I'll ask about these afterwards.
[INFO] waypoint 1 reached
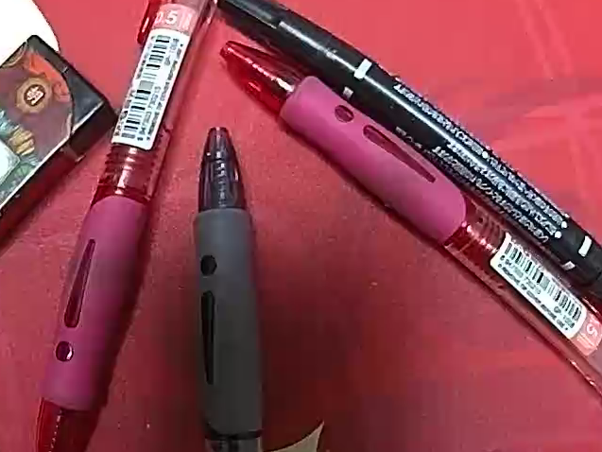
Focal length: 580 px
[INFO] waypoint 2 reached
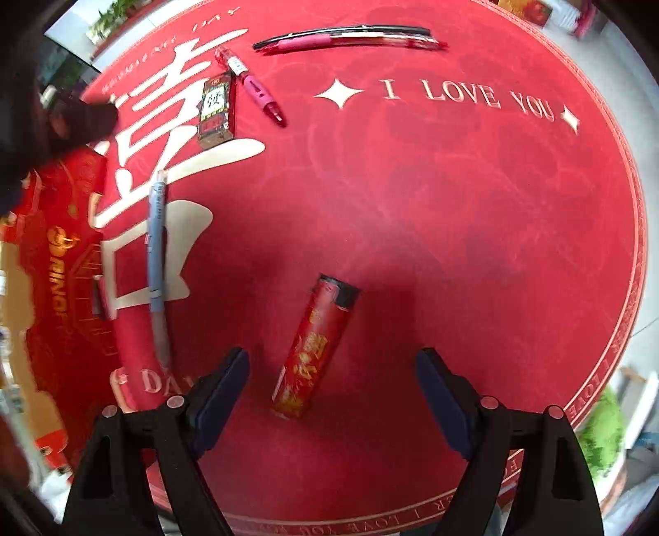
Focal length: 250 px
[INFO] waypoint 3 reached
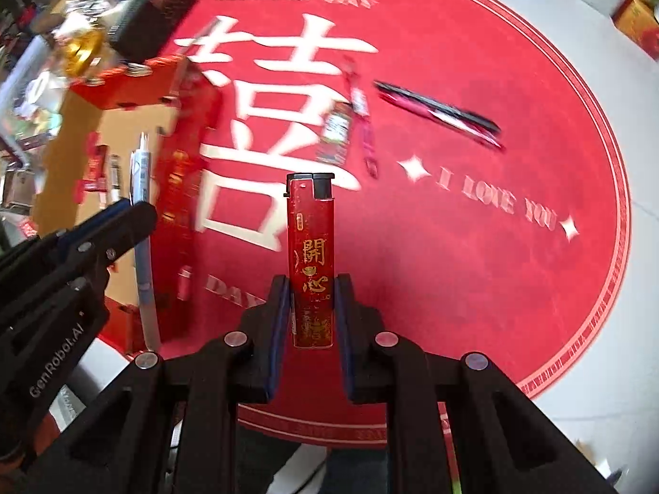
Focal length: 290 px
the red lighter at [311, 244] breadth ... 1.9 cm.
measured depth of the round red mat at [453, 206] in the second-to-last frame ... 12.5 cm.
